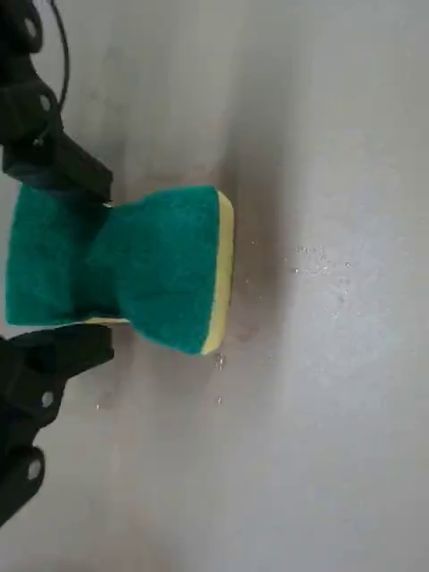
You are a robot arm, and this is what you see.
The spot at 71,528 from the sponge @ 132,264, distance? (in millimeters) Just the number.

161

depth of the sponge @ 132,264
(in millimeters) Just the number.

139

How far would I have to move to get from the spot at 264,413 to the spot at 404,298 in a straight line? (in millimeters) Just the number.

81

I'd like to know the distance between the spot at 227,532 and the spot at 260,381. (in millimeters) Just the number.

78

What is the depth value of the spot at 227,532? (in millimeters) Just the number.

169

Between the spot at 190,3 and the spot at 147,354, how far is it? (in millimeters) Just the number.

176

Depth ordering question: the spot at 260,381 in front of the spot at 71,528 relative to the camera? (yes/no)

yes

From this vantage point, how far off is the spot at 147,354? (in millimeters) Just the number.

178

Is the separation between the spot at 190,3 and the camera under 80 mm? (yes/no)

no

